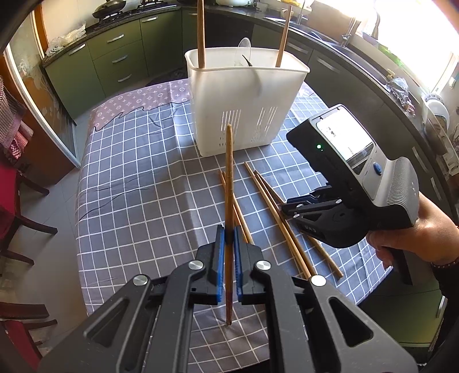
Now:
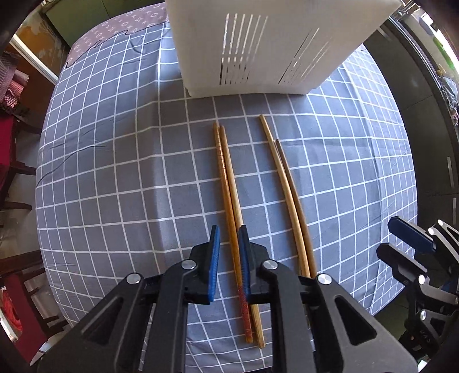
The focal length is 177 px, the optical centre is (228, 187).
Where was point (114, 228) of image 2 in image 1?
[161, 241]
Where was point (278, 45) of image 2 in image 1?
[247, 121]
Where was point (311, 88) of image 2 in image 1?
[272, 139]
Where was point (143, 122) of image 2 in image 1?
[174, 173]
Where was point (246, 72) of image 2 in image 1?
[233, 139]
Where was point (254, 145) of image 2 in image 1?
[243, 179]
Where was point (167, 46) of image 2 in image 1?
[179, 122]
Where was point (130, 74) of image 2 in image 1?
[157, 142]
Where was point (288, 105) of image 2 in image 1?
[260, 153]
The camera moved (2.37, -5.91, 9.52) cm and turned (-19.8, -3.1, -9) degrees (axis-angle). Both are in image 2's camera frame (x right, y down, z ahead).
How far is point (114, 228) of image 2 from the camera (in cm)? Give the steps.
Same point in image 1: (161, 241)
Lens distortion: too large to triangulate
Depth ≈ 13.7 cm
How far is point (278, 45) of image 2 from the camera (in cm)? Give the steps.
Same point in image 1: (247, 121)
Lens distortion: too large to triangulate
Depth ≈ 8.6 cm
